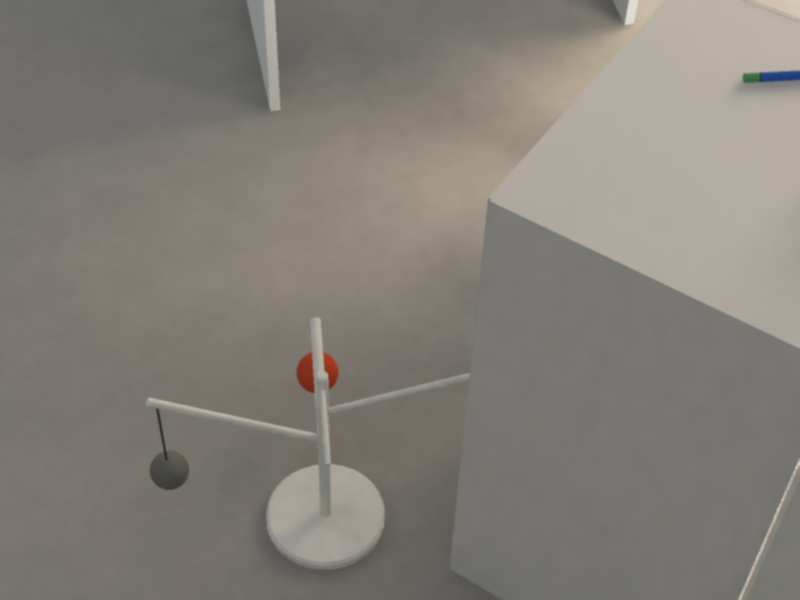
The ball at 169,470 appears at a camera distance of five feet.
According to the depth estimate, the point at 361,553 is five feet from the camera.
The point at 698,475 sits four feet from the camera.
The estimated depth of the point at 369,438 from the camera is five feet.
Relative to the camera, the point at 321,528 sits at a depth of five feet.
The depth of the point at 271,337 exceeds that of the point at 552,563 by one foot.
